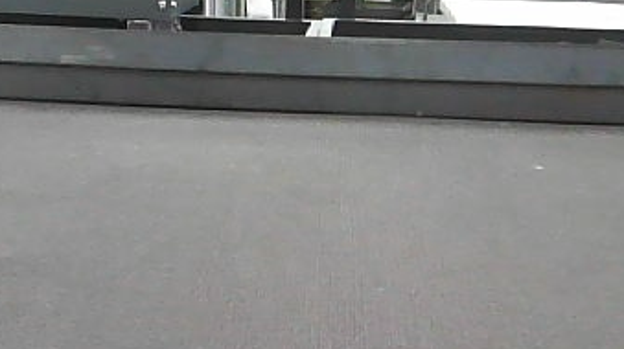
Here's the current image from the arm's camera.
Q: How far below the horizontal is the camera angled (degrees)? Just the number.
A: 17
